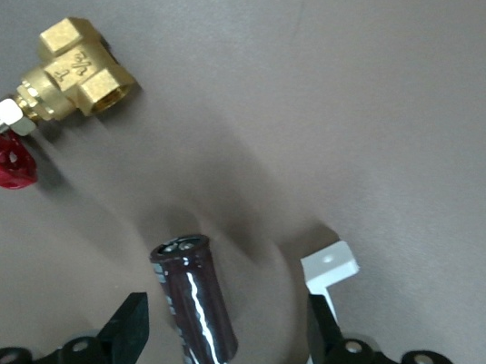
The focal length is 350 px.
Lateral avoidance of the electrolytic capacitor: which direction should the gripper move?
a) left b) right
b
To get to the brass valve in this view, which way must the electrolytic capacitor slide, left or right?
a) right b) left
b
Which vertical direction in the image is the brass valve from the electrolytic capacitor? Choose up or down.
a) down b) up
b
